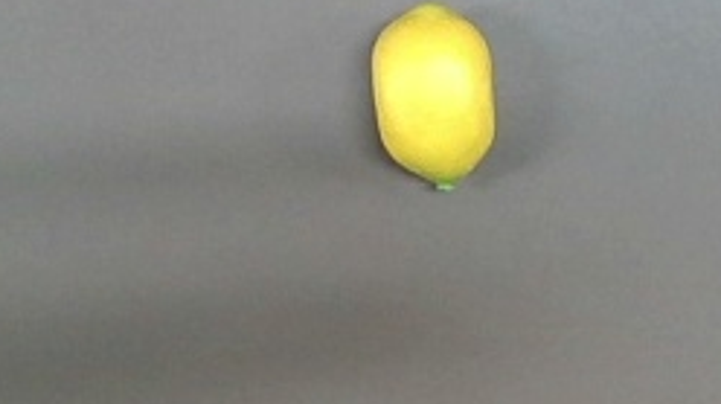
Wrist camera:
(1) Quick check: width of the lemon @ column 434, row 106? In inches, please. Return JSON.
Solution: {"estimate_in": 2.2}
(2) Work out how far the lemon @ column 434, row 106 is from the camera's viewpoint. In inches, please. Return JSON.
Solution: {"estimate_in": 20.9}
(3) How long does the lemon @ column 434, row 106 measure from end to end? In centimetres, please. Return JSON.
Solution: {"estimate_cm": 8.7}
